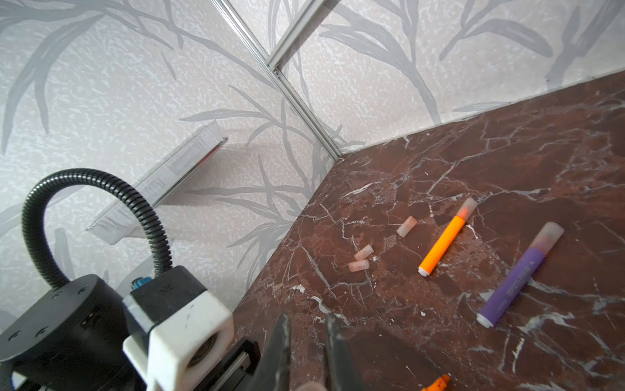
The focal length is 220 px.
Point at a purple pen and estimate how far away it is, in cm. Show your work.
Pixel: (498, 303)
Edges: (482, 324), (557, 224)
Span in the image = sqrt((557 - 482)**2 + (324 - 224)**2) = 125 px
Actual span ~ 13.5 cm
Depth = focal length * actual span / span in the image = 220 * 13.5 / 125 = 23.8 cm
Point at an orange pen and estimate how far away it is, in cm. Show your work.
Pixel: (426, 266)
Edges: (421, 274), (473, 199)
Span in the image = sqrt((473 - 421)**2 + (274 - 199)**2) = 91 px
Actual span ~ 13.5 cm
Depth = focal length * actual span / span in the image = 220 * 13.5 / 91 = 32.6 cm
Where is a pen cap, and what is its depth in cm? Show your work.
Pixel: (552, 231)
Edges: (538, 249), (557, 224)
Span in the image = sqrt((557 - 538)**2 + (249 - 224)**2) = 31 px
Actual span ~ 3.4 cm
Depth = focal length * actual span / span in the image = 220 * 3.4 / 31 = 24.1 cm
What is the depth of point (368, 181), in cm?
58.8
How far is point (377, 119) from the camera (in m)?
0.677
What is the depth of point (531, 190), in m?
0.297
